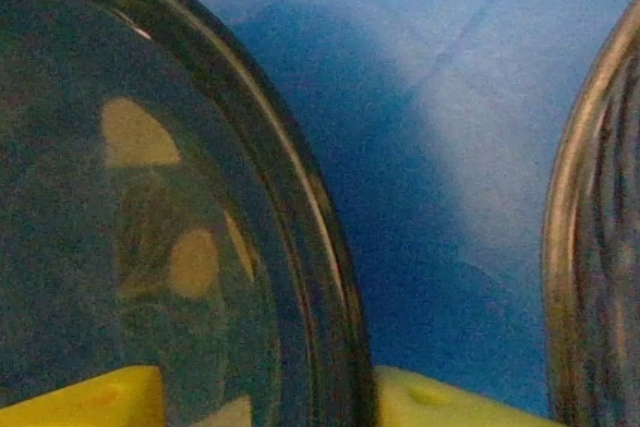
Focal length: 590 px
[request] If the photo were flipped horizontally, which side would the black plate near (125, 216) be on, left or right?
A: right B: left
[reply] A: right
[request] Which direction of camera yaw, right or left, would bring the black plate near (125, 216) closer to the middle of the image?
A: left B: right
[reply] A: left
